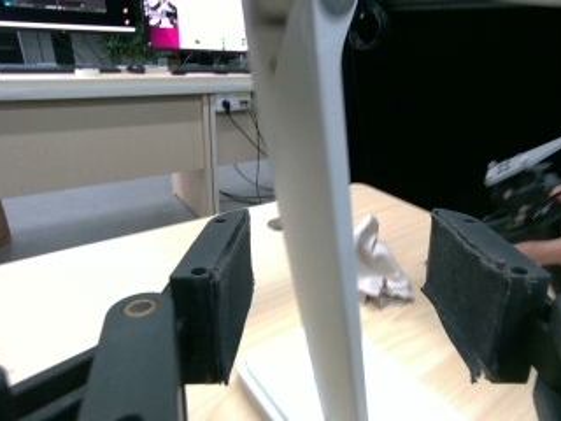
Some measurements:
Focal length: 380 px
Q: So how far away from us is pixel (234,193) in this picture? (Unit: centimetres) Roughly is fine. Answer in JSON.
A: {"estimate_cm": 238}
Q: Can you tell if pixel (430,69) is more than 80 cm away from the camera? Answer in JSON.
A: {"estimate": true}
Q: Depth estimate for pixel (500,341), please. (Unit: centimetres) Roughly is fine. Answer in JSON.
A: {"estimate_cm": 7}
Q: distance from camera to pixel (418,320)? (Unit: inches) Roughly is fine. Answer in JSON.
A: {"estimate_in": 16}
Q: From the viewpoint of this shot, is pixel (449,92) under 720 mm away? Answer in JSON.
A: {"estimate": false}
